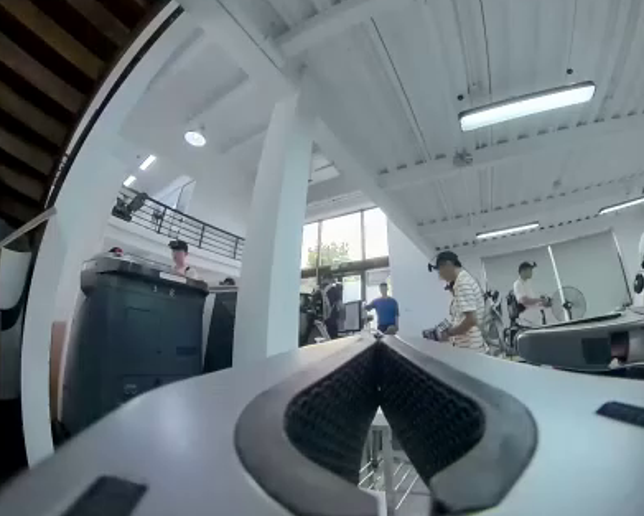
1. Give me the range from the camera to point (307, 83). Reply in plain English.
Looking through the camera, point (307, 83) is about 161 centimeters away.
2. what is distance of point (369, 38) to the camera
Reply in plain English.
Relative to the camera, point (369, 38) sits at a depth of 130 centimeters.
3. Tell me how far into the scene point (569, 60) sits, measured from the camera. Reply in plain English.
The range from the camera to point (569, 60) is 96 centimeters.
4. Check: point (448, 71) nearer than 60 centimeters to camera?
no
